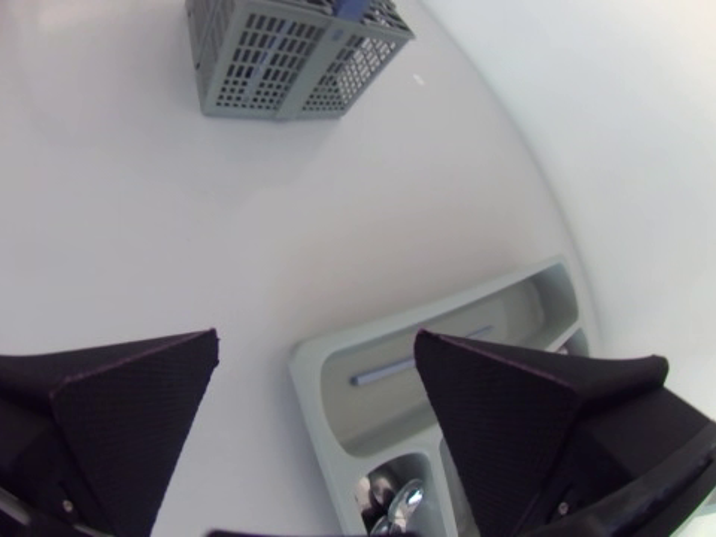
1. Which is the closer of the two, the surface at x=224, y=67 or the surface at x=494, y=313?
The surface at x=224, y=67.
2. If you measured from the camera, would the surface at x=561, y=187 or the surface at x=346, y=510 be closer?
The surface at x=346, y=510.
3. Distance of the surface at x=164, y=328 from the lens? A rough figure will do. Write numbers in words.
One hundred seventy-eight millimetres.
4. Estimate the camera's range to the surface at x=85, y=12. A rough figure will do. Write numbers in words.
One hundred ninety millimetres.
